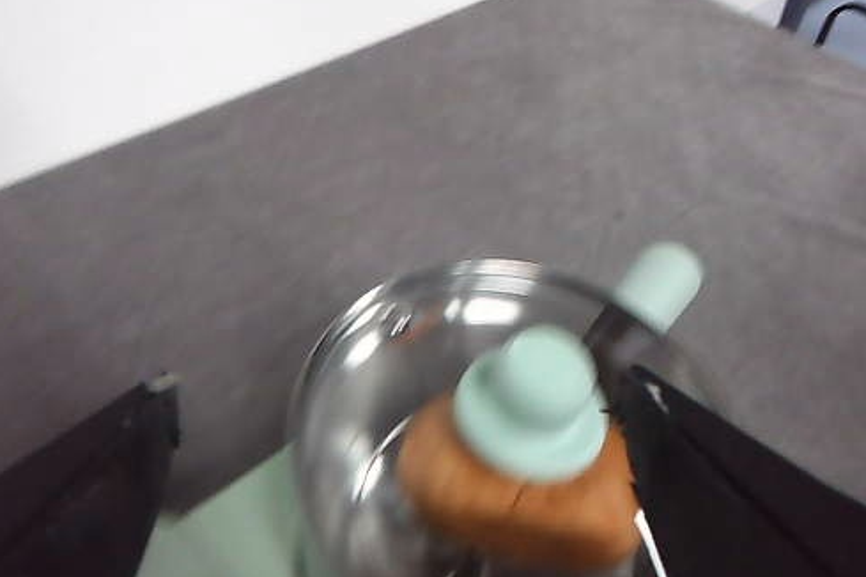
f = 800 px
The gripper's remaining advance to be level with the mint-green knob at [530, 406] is 4.1 inches.
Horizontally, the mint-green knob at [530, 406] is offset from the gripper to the right.
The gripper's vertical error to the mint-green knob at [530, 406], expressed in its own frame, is 2.9 inches down.
